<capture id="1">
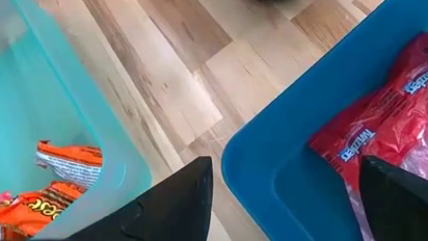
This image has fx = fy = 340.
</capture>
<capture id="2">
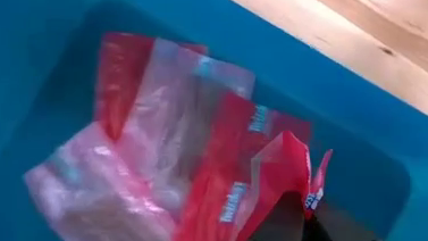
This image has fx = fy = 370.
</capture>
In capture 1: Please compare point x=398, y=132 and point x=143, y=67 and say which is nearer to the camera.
point x=398, y=132
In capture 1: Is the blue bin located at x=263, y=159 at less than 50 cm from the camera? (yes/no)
yes
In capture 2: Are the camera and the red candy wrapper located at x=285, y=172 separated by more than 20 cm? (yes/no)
no
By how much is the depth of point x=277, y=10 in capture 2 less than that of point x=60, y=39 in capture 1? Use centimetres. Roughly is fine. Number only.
9
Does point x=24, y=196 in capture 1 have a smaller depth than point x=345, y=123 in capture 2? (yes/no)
no
